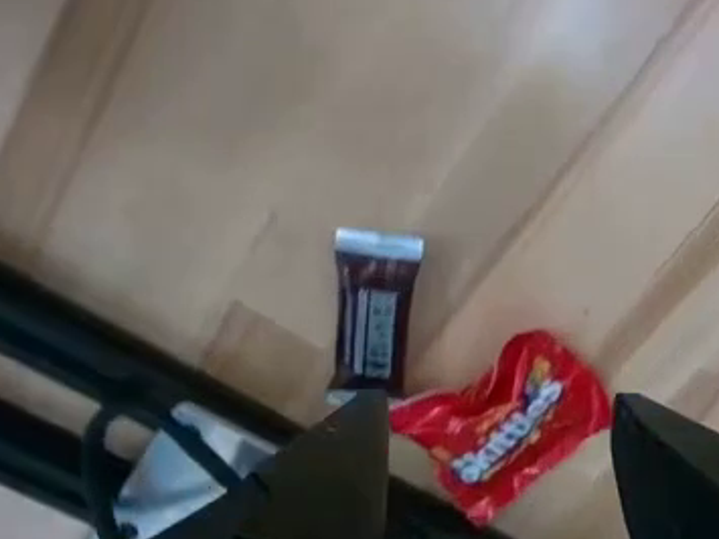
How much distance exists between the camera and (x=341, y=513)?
7.3cm

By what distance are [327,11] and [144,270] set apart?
0.370 ft

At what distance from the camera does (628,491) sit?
0.09 meters

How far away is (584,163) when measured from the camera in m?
0.23

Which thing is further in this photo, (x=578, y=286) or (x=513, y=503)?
(x=513, y=503)

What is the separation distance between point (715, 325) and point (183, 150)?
211mm

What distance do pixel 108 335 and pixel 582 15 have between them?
0.20 meters

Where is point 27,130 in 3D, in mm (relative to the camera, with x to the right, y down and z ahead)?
(-110, -46, 237)

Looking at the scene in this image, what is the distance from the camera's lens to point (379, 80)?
0.733 ft

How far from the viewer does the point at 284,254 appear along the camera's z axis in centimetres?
24.7

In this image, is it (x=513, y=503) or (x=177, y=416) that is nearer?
(x=177, y=416)

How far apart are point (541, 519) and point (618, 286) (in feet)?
0.38

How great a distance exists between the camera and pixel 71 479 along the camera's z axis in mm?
262

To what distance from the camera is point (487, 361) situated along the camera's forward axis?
25.6 centimetres

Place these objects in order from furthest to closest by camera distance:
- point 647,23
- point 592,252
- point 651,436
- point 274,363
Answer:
point 274,363
point 592,252
point 647,23
point 651,436

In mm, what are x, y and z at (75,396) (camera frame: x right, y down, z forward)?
(-109, 50, 267)

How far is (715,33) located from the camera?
21.0 cm

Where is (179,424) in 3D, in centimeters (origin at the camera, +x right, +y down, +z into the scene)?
(-6.4, 5.6, 24.3)

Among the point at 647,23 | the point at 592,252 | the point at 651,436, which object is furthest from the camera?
the point at 592,252

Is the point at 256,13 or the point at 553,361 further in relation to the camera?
the point at 553,361

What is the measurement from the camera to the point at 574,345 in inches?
9.91

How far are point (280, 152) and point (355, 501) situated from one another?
171 millimetres

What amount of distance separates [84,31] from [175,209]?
6.2 centimetres
